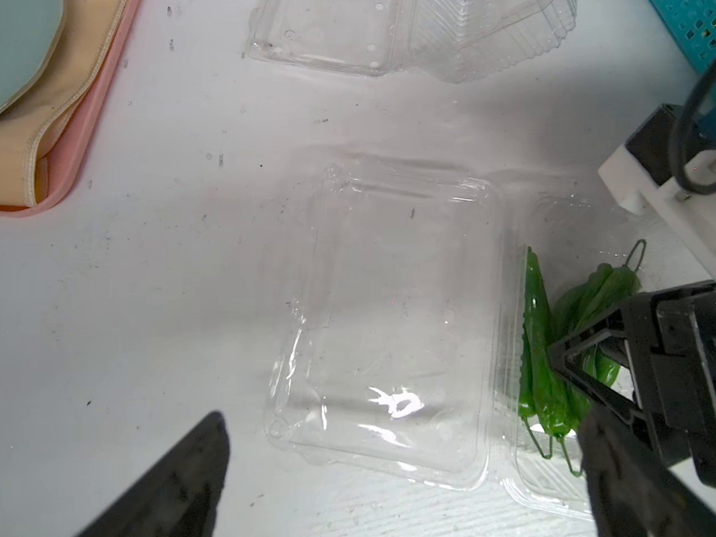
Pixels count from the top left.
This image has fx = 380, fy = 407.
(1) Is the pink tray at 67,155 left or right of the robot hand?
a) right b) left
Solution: b)
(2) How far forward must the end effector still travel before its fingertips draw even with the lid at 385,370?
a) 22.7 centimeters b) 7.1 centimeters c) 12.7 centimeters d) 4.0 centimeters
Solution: c)
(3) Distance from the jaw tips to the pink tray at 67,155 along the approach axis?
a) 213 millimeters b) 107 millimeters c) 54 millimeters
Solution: a)
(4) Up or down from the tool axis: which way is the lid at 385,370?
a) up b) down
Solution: b)
